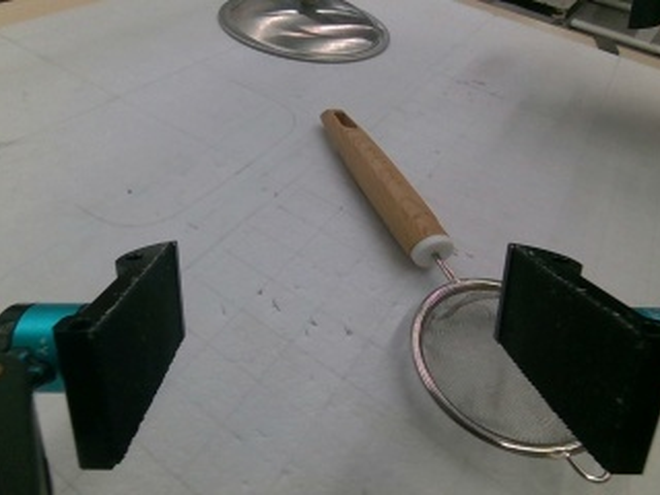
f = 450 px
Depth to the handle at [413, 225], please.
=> The depth is 19.7 centimeters.
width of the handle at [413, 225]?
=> 2.0 centimeters wide.
